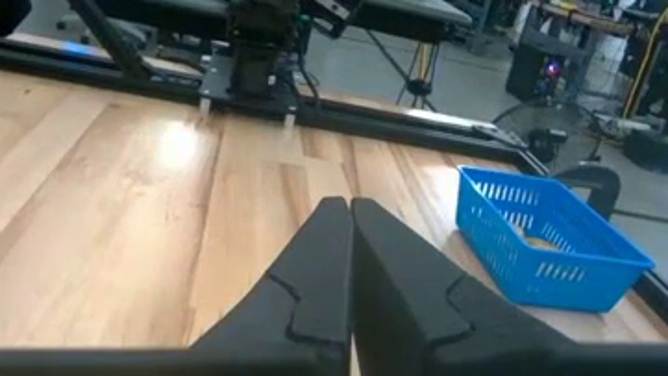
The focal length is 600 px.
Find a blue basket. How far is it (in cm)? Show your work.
Position in the image: (580, 276)
Opposite edges: (462, 178), (612, 306)
Apparent size = √((612 − 462)² + (306 − 178)²) = 197 px
Physical size ≈ 15.9 cm
Distance from the camera = focal length × physical size / apparent size = 600 × 15.9 / 197 = 48.4 cm
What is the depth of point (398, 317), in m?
0.074
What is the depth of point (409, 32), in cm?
109.4
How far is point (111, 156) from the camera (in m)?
0.571
